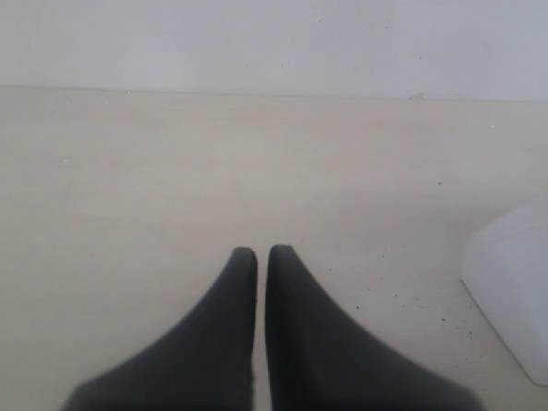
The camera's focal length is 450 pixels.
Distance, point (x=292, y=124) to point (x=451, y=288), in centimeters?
About 32.6 cm.
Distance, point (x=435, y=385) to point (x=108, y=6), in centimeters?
About 67.3 cm.
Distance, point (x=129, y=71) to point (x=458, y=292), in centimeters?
About 53.8 cm.
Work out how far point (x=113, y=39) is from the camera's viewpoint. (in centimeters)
About 63.9 cm.
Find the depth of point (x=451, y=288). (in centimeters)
About 40.6 cm.
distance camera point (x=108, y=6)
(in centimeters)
About 61.2 cm.
